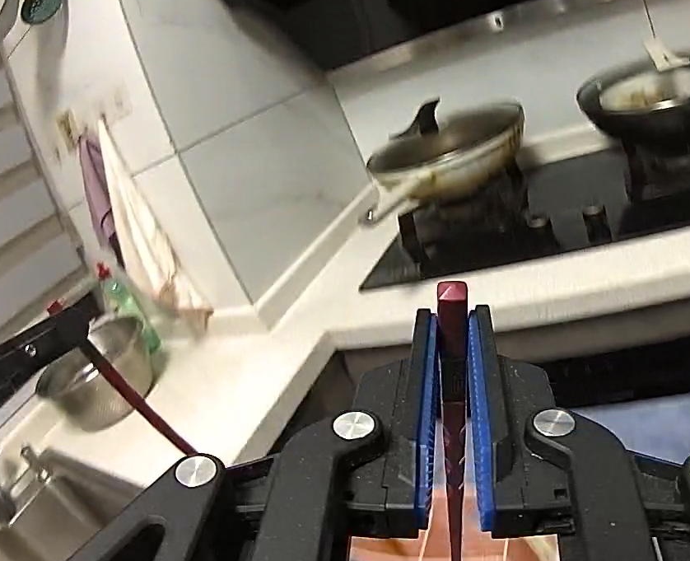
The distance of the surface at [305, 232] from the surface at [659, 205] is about 27.6 inches.
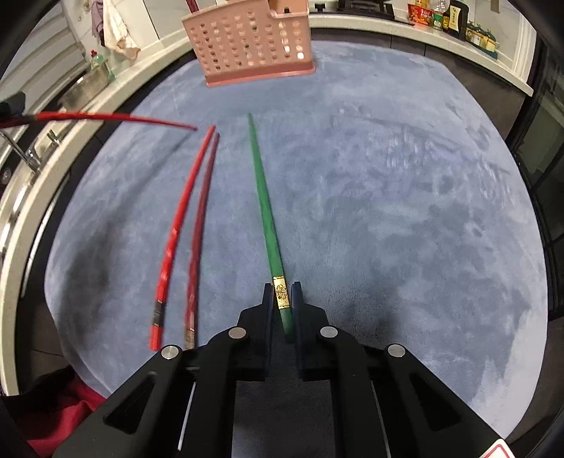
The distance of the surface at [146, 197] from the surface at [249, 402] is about 8.4 inches.
